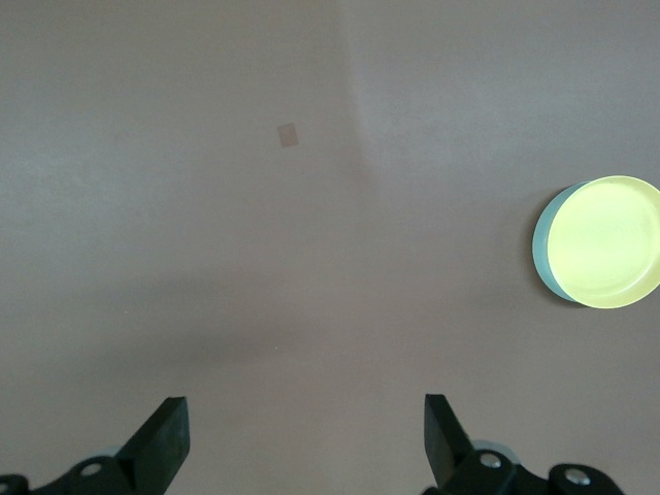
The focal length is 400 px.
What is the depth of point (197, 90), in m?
0.54
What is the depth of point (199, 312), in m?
0.58
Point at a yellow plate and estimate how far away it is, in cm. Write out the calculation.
Position in the image: (603, 236)
Edge pixels: (603, 177), (603, 307)
Apparent size = 307 - 177 = 130 px
Real size ~ 18.7 cm
Depth = focal length * real size / apparent size = 400 * 18.7 / 130 = 57.5 cm
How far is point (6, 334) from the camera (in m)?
0.57
